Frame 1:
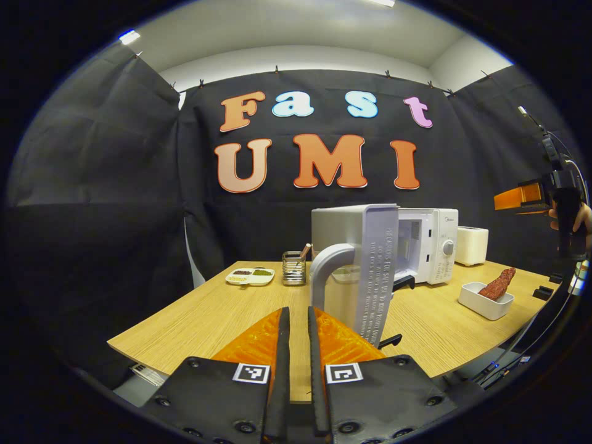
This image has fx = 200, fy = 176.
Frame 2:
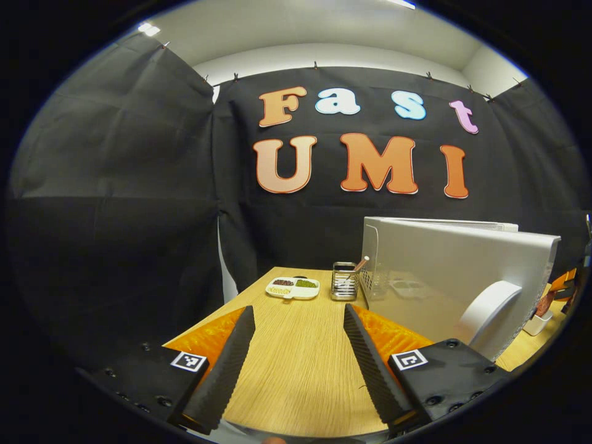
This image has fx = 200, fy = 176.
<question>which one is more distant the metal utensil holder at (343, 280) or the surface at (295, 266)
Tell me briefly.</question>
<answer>The surface at (295, 266), I'd say.</answer>
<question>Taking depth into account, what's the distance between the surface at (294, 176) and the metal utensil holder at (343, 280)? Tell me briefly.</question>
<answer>~60.1 cm</answer>
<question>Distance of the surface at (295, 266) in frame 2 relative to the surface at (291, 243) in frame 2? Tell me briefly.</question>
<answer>Best guess: 14.2 cm.</answer>
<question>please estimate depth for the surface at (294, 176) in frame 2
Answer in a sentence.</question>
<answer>The depth is 92.4 cm.</answer>
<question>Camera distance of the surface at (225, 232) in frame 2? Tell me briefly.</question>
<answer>Somewhere near 100.9 cm.</answer>
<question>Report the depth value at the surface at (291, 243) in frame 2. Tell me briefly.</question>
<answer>Depth: 96.9 cm.</answer>
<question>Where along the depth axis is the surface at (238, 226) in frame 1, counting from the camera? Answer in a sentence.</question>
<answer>Its depth is about 103.2 cm.</answer>
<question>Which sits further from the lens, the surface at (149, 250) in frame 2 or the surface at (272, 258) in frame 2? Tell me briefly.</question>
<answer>The surface at (272, 258) in frame 2.</answer>
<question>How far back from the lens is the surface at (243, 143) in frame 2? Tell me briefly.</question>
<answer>Somewhere near 98.5 cm.</answer>
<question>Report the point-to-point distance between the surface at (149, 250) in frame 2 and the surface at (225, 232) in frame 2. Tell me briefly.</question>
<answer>47.9 cm</answer>
